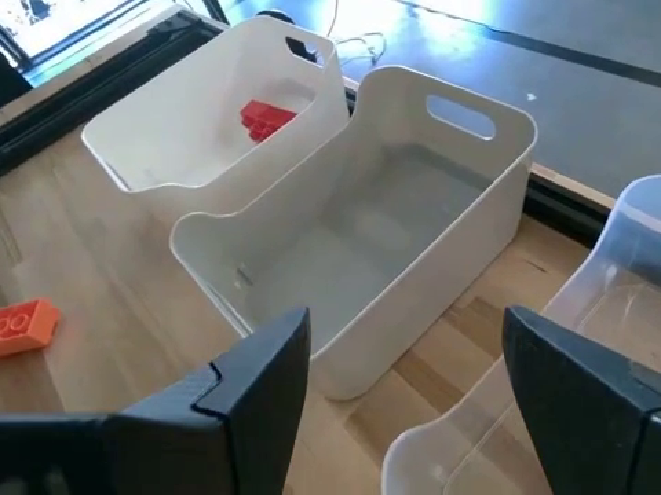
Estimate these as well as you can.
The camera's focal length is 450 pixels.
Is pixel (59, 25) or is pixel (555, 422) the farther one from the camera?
Pixel (59, 25)

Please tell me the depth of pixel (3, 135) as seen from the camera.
About 57.8 cm

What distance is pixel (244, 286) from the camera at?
About 33.5 cm

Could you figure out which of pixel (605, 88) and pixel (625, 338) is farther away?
Pixel (605, 88)

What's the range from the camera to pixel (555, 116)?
About 151.1 cm

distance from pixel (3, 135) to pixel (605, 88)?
About 173.0 cm

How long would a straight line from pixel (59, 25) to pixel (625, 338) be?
About 294.3 cm

